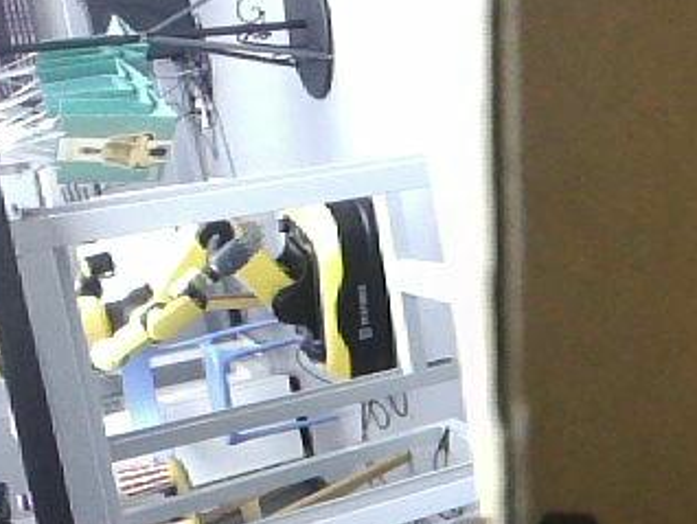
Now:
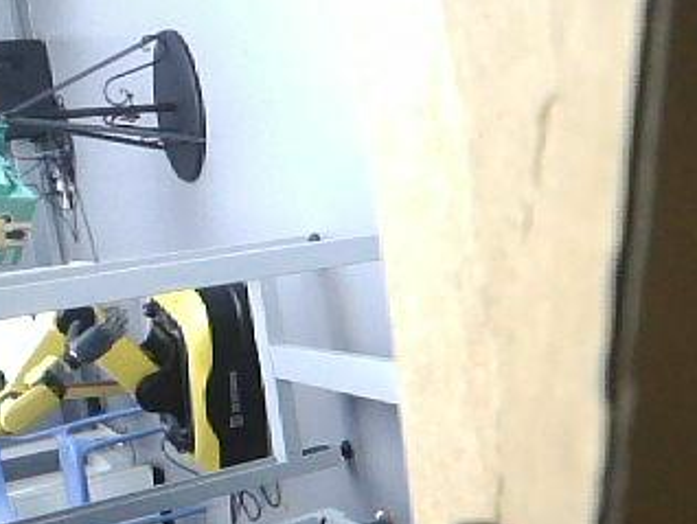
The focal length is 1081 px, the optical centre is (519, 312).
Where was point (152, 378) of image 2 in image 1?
[287, 291]
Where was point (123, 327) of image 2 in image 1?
[260, 242]
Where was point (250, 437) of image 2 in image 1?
[378, 349]
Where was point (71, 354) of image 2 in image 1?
[211, 267]
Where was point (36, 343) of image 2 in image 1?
[180, 256]
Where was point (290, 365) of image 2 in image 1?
[414, 279]
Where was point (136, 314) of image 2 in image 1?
[271, 229]
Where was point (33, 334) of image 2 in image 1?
[177, 247]
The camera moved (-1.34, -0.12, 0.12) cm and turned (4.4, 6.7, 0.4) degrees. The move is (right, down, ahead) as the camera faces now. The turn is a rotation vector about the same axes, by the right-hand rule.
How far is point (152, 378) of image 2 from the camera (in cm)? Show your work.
Same point in image 1: (287, 291)
Lens distortion: small
Corrected for the turn = (287, 291) rotated by (-4.4, -6.7, -0.4) degrees = (150, 377)
Parallax in x = 150 − 152 = -2 px, too small to triangulate
Depth by eye ≈ 351.7 cm
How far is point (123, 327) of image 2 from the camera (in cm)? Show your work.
Same point in image 1: (260, 242)
Lens distortion: small
Corrected for the turn = (260, 242) rotated by (-4.4, -6.7, -0.4) degrees = (122, 327)
Parallax in x = 122 − 123 = -1 px, too small to triangulate
Depth by eye ≈ 344.6 cm
